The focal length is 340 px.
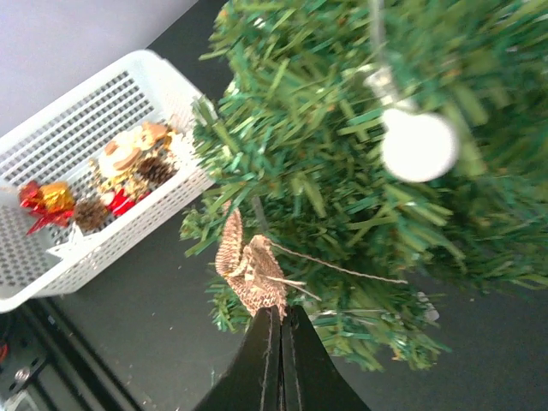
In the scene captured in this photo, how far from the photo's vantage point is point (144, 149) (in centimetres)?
54.0

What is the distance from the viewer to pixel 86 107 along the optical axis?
522 mm

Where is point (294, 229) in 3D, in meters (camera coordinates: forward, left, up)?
(0.151, -0.011, -0.010)

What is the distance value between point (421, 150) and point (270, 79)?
0.07m

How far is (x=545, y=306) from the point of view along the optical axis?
1.178 ft

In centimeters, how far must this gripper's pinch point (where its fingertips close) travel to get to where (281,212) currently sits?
6.6

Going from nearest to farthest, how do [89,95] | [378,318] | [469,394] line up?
[378,318] < [469,394] < [89,95]

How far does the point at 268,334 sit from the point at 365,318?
90 mm

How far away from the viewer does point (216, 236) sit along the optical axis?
0.20 meters

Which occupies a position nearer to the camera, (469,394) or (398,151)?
(398,151)

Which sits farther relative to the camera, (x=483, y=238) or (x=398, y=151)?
(x=483, y=238)

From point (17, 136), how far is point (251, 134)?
52.5cm

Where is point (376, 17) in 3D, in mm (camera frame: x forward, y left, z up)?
(77, -25, 44)

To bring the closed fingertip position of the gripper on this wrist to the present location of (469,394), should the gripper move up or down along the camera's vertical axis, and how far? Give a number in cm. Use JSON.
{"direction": "down", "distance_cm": 15.8}

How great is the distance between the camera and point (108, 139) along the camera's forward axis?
0.56m

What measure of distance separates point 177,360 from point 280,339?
0.39m

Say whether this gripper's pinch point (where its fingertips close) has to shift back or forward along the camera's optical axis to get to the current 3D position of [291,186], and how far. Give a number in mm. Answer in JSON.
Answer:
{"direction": "forward", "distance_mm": 39}

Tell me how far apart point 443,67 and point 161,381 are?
44.0 cm

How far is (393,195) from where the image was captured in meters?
0.12

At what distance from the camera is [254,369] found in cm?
6.0

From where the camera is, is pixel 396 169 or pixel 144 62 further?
pixel 144 62

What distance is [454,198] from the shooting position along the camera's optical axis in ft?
0.46

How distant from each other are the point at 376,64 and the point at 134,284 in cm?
46.1

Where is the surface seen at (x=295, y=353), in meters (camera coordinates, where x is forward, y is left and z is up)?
(0.065, -0.005, -0.029)

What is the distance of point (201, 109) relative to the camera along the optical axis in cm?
16.8

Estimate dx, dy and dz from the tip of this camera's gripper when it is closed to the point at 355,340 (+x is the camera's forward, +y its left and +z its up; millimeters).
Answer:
(53, -35, -26)

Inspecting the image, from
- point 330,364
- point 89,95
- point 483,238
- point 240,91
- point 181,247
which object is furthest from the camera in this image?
point 89,95
